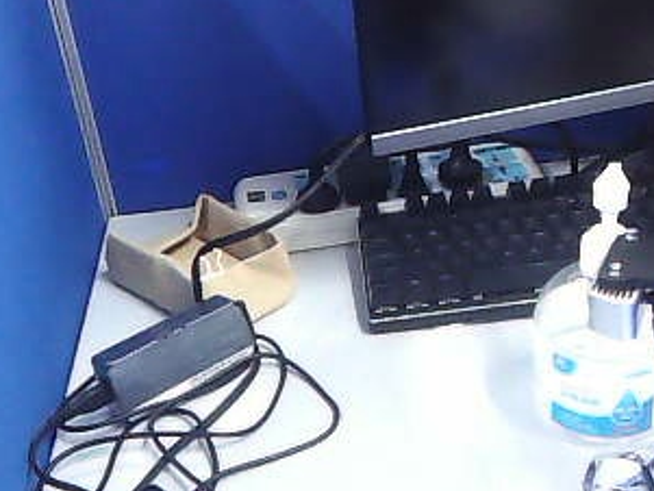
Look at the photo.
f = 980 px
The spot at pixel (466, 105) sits 70 cm from the camera.
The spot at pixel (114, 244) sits 82 cm from the camera.
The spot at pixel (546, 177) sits 83 cm from the camera.
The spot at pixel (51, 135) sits 76 cm from the camera.
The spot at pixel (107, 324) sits 79 cm from the camera.
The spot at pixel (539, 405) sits 64 cm from the camera.
